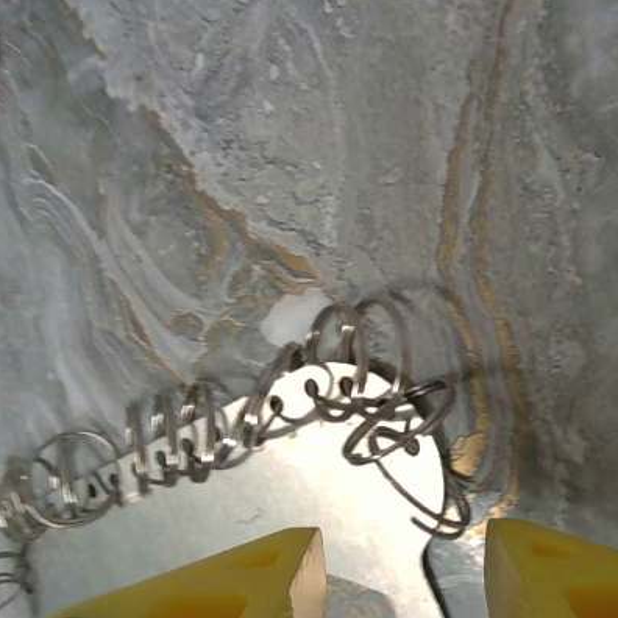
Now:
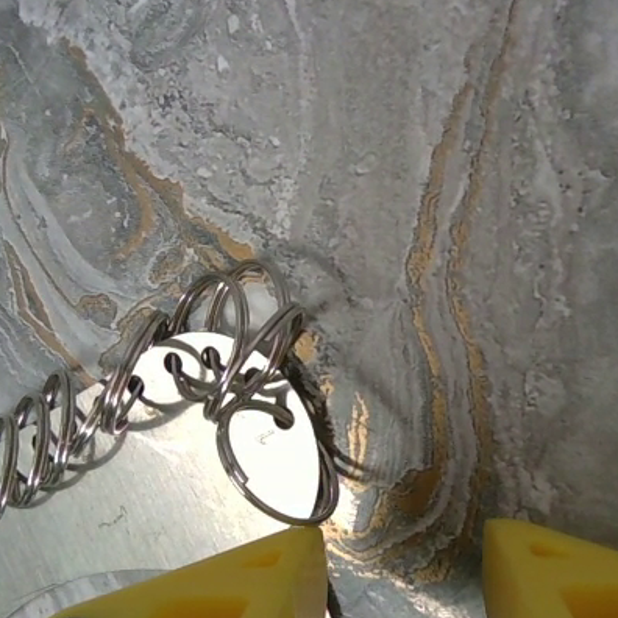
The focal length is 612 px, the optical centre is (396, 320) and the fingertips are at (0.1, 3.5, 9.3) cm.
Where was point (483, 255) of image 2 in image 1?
[500, 239]
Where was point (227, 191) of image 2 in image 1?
[281, 212]
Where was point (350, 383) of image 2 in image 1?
[399, 365]
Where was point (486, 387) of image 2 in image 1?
[515, 356]
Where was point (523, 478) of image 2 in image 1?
[557, 433]
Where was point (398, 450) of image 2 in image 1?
[446, 420]
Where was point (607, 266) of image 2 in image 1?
[609, 235]
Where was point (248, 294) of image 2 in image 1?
[308, 298]
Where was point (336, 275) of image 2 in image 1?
[378, 273]
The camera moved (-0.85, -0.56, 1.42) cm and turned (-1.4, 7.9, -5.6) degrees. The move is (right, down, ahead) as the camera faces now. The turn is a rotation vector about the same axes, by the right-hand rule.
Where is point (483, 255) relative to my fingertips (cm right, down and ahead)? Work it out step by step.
In image 1: (500, 239)
Lens distortion: small
Without the rotation = (500, 239) rotated by (1.4, -7.9, 5.6) degrees = (423, 231)
Parallax in x = 423 - 483 = -60 px
Pixels from centre = 423 - 396 = 27 px
Depth = (focal length * move right - pixels from centre * move ahead) / parallax = (612 * (-0.85) - 27 * 1.42) / (-60) = (-520.2 - 38.34) / (-60) = -558.54 / (-60) = 9.3 cm
Right of the camera = (x - centre x) * depth / focal length = (483 - 396) * 9.3 / 612 = 1.3 cm
Down from the camera = (y - centre y) * depth / focal length = (255 - 320) * 9.3 / 612 = -1.0 cm
From the fingertips = (right, down, depth) - fingertips = (1.3, -1.0, 9.3) - (0.1, 3.5, 9.3) = (1.2, -4.5, 0.0) cm
Between the fingers? no
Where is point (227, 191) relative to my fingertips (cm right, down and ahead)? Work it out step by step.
In image 1: (281, 212)
Lens distortion: small
Without the rotation = (281, 212) rotated by (1.4, -7.9, 5.6) degrees = (203, 177)
Parallax in x = 203 - 227 = -24 px
Pixels from centre = 203 - 396 = -193 px
Depth = (focal length * move right - pixels from centre * move ahead) / parallax = (612 * (-0.85) - (-193) * 1.42) / (-24) = (-520.2 - (-274.06)) / (-24) = -246.14 / (-24) = 10.3 cm
Right of the camera = (x - centre x) * depth / focal length = (227 - 396) * 10.3 / 612 = -2.8 cm
Down from the camera = (y - centre y) * depth / focal length = (191 - 320) * 10.3 / 612 = -2.2 cm
From the fingertips = (right, down, depth) - fingertips = (-2.8, -2.2, 10.3) - (0.1, 3.5, 9.3) = (-2.9, -5.7, 1.0) cm
Between the fingers? no
